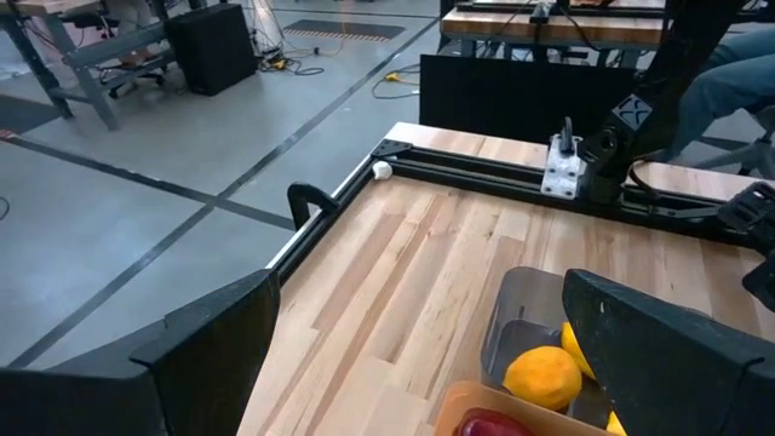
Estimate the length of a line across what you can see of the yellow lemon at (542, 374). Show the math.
Real span ≈ 6.3 cm
Opposite edges: (511, 364), (580, 387)
Apparent span = √((580 - 511)² + (387 - 364)²) = 73 px
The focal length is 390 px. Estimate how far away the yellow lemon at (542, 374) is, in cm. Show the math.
Distance = focal length · real span / apparent span = 390 · 6.3 / 73 = 33.7 cm
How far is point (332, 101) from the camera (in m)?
3.078
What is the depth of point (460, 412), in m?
0.328
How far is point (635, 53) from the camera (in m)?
1.341
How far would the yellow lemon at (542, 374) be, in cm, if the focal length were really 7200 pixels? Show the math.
Distance = focal length · real span / apparent span = 7200 · 6.3 / 73 = 621.4 cm
